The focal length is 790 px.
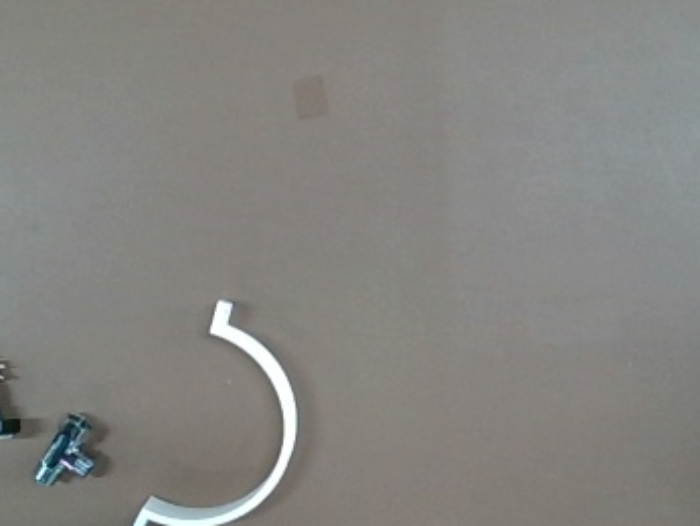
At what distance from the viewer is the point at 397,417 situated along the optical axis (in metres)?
0.602

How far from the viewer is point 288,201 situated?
23.72 inches

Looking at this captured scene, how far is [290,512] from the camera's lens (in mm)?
604

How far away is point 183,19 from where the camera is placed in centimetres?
60.3

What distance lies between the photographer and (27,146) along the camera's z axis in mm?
606

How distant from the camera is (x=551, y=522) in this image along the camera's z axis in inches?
23.60

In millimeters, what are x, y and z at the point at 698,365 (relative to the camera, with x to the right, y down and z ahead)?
(266, 79, 597)

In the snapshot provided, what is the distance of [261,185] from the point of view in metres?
0.603

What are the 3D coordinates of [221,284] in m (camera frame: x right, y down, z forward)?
(-0.099, 0.017, 0.604)

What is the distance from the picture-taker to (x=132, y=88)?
0.604m

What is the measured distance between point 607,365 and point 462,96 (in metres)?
0.231

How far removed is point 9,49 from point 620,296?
500 millimetres

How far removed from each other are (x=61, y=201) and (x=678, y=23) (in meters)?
0.480

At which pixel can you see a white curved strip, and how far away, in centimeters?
(288, 421), 59.2 centimeters

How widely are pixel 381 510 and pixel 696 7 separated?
0.444 meters
